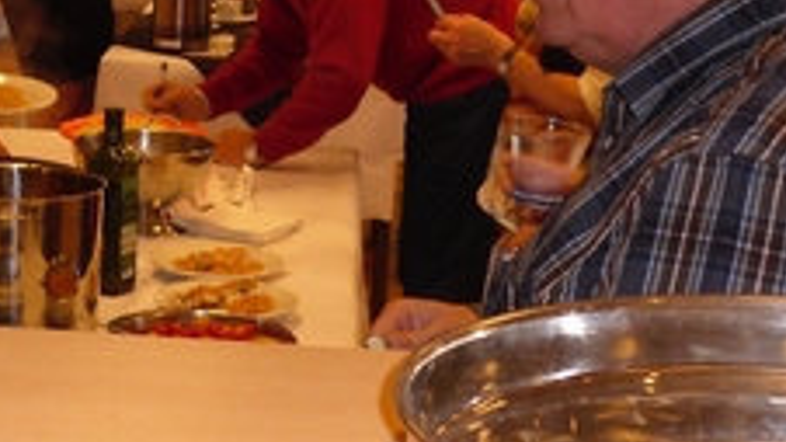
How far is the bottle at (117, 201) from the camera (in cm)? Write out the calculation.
Endpoints: (111, 107), (117, 295)
Actual span ~ 28.8 cm
Apparent span = sqrt((117 - 111)**2 + (295 - 107)**2) = 188 px
Focal length ~ 2170 px
Depth = focal length * actual span / apparent span = 2170 * 28.8 / 188 = 332.4 cm
